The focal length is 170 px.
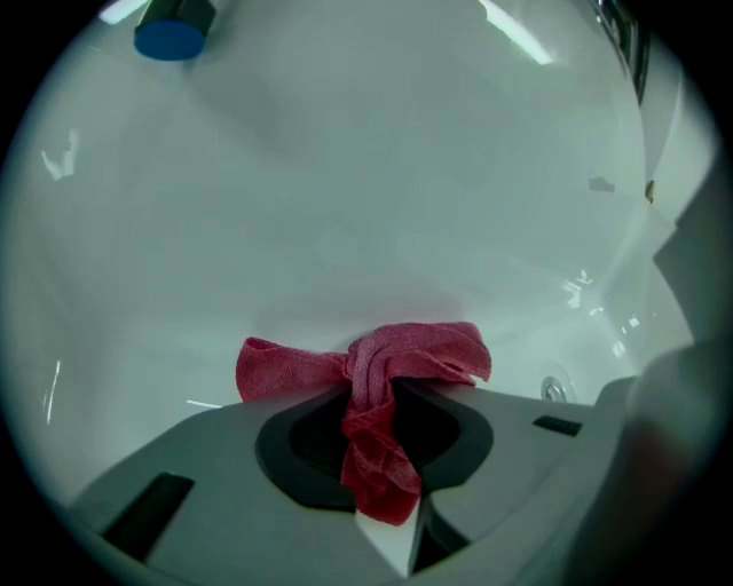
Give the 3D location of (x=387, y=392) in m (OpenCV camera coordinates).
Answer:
(0.011, 0.056, 0.088)

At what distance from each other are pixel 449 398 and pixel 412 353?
0.035m

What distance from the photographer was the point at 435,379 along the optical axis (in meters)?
0.088

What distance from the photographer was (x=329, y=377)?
97 mm

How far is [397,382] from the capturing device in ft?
0.283

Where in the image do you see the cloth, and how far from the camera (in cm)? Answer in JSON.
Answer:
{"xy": [389, 357], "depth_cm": 9.7}

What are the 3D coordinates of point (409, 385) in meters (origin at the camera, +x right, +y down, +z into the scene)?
(0.021, 0.048, 0.082)

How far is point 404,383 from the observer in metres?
0.084

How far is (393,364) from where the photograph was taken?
9.6cm

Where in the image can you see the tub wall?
(345,196)

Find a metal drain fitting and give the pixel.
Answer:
[554, 389]

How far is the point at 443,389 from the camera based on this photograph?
0.075 metres

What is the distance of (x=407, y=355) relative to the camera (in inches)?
3.74

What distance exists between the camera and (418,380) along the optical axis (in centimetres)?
8.9
